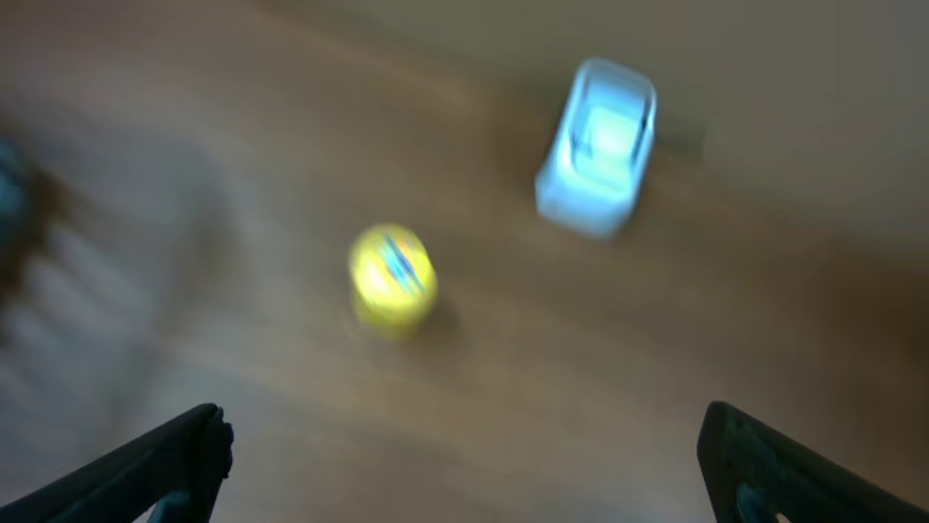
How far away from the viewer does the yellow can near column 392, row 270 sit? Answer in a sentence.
The camera sees the yellow can near column 392, row 270 at a depth of 35.0cm.
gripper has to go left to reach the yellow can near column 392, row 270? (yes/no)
yes
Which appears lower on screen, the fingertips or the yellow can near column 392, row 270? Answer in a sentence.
In the image, the fingertips appear lower than the yellow can near column 392, row 270.
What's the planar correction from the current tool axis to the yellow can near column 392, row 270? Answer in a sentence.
To line the gripper up with the yellow can near column 392, row 270 in its own frame, it should move 5.4cm left and 8.7cm down.
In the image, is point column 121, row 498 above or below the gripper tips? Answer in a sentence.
Point column 121, row 498 appears below the gripper tips in the image.
